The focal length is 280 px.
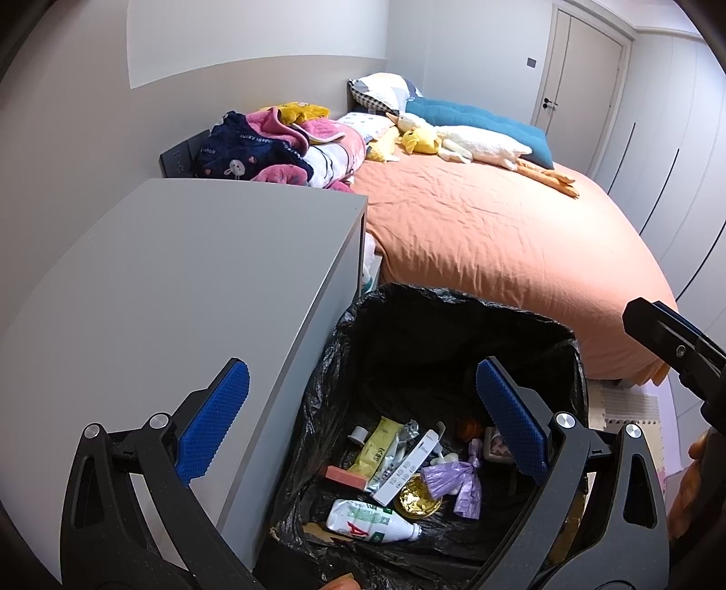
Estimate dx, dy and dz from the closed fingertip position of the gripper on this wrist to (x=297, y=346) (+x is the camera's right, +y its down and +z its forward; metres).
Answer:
(-0.056, 0.013, 0.096)

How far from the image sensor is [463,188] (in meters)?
1.047

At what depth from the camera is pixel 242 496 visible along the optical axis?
14.7 centimetres

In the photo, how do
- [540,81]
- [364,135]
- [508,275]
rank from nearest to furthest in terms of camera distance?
[508,275] → [364,135] → [540,81]

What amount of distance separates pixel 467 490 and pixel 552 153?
10.408 feet

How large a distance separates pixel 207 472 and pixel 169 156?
2.106 ft

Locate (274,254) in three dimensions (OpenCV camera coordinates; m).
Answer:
(-0.097, -0.037, 0.287)

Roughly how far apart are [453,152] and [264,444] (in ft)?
4.796

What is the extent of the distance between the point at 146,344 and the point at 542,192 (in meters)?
1.533

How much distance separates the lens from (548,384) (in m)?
0.330

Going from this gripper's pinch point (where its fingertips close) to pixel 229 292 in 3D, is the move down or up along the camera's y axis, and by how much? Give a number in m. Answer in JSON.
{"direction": "up", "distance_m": 0.031}

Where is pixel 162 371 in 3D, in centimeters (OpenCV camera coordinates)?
(-17.1, 6.9, 18.3)

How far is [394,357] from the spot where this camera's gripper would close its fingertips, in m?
0.325

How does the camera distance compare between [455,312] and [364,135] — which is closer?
[455,312]

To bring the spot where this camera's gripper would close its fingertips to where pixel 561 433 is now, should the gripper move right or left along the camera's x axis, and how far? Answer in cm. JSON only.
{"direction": "right", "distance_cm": 5.6}

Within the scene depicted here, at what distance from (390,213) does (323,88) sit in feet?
2.744

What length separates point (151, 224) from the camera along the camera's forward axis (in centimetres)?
32.5

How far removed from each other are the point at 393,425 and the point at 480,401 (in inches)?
6.75

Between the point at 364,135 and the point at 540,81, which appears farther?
the point at 540,81

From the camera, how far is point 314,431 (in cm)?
25.5

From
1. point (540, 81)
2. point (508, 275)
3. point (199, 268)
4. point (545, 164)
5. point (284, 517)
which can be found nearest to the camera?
point (284, 517)

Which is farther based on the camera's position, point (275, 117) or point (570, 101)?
point (570, 101)

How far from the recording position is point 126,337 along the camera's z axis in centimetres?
19.8

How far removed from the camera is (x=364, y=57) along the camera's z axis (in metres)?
1.474

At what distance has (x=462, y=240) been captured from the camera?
816 millimetres

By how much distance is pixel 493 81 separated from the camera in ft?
6.312

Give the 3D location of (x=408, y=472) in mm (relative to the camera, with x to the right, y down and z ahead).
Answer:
(65, 278, 357)
